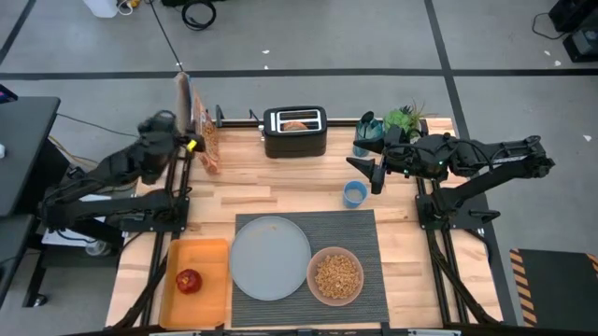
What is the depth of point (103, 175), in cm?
68.0
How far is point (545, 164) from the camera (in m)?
0.684
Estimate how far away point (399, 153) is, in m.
0.603
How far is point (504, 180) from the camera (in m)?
0.790
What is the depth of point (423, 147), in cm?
57.1
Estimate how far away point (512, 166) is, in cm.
76.1
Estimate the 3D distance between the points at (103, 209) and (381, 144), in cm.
76.6
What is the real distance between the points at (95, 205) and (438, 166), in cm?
87.0
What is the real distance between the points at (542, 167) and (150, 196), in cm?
103.6
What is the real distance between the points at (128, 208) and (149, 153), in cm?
29.8
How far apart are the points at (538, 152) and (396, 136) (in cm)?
33.3
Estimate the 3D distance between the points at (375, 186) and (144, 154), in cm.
51.3
